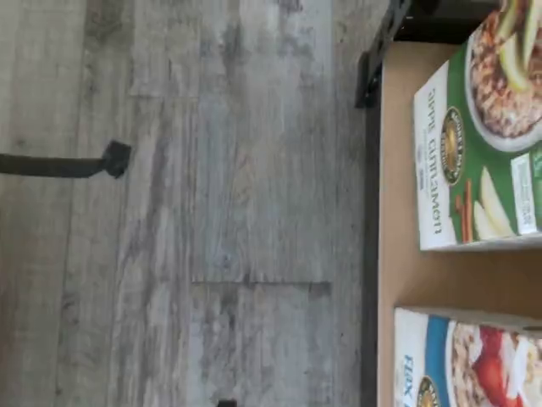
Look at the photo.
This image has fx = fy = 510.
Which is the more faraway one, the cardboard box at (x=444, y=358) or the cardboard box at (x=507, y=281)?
cardboard box at (x=507, y=281)
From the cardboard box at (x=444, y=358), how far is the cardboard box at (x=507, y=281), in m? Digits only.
0.142
